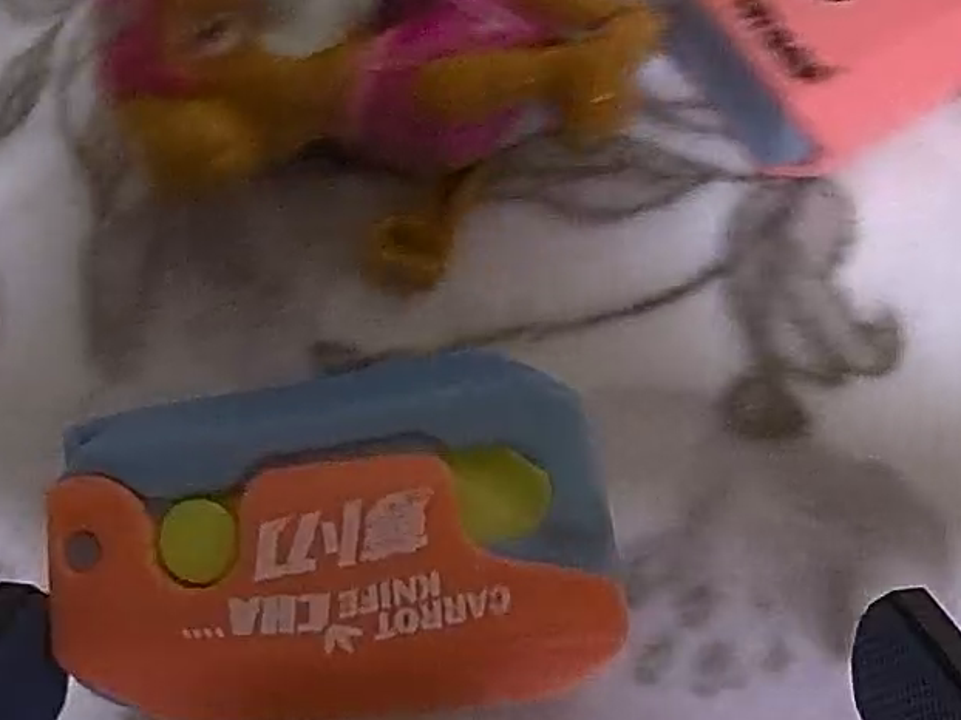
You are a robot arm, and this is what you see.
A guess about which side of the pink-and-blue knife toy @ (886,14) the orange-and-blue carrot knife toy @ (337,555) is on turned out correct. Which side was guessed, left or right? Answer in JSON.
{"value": "left"}

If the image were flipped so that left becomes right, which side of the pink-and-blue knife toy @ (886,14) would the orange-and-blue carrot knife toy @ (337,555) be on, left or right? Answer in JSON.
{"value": "right"}

